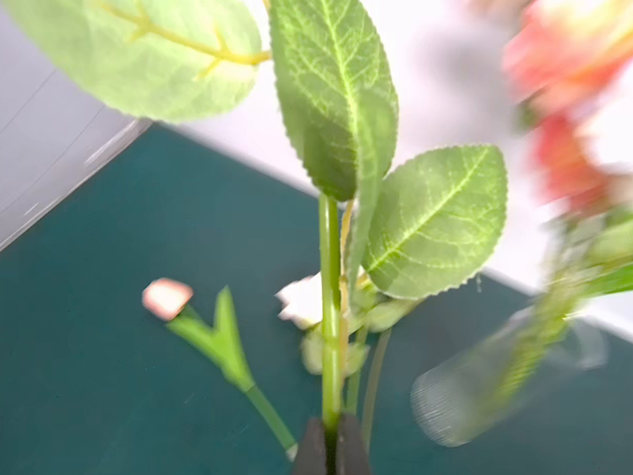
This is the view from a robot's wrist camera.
### Give your best guess for how wide the small pink bud at (167, 297) is.
5.0 centimetres

